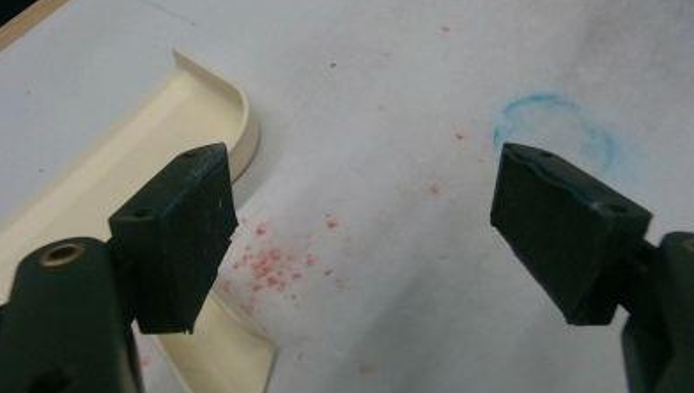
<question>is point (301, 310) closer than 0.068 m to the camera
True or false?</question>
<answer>False</answer>
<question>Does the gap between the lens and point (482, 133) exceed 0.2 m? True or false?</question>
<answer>False</answer>
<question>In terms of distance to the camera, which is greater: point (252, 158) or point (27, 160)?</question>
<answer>point (27, 160)</answer>
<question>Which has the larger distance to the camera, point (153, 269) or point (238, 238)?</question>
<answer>point (238, 238)</answer>
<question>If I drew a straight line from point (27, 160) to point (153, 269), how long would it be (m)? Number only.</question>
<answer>0.228</answer>
